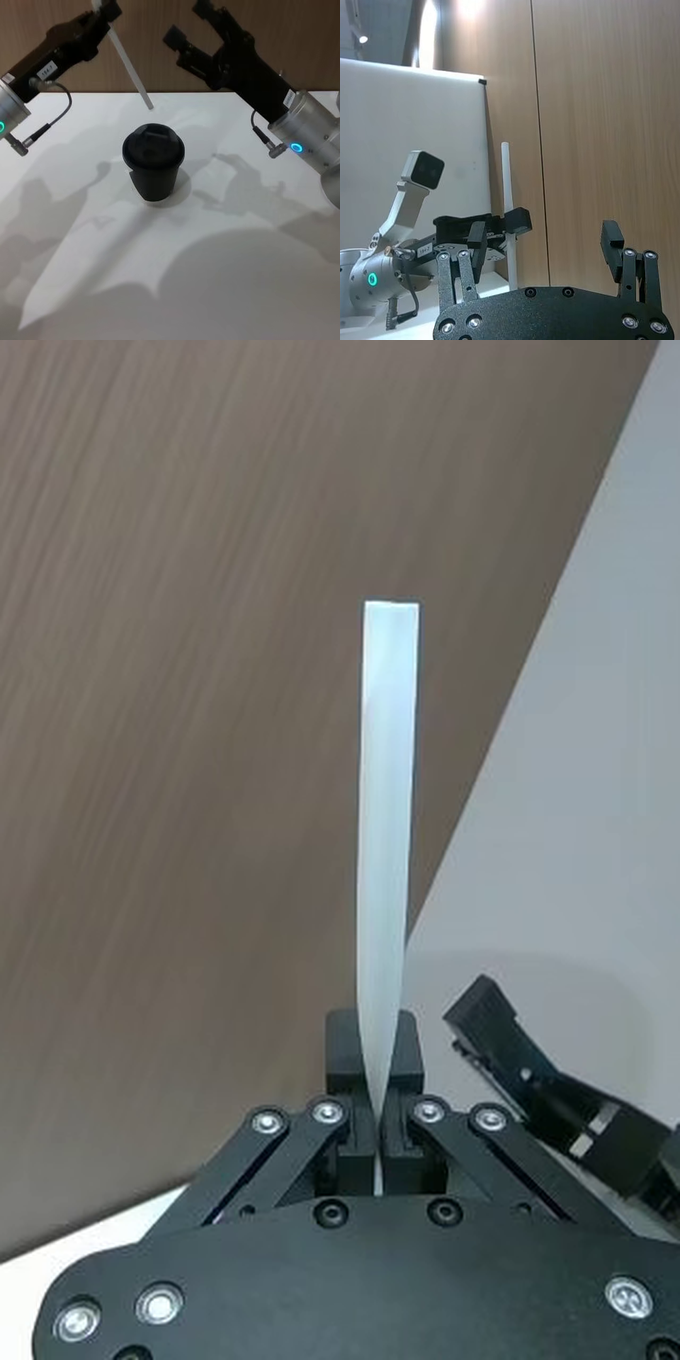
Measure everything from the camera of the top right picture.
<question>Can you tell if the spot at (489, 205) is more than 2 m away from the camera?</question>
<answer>No</answer>
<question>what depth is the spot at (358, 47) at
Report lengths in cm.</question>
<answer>342.2</answer>
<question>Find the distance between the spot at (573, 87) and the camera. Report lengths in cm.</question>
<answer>54.7</answer>
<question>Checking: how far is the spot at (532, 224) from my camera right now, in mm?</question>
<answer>729</answer>
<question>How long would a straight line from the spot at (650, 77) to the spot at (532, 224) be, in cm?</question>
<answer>46.4</answer>
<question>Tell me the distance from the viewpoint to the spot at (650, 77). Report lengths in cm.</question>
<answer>38.1</answer>
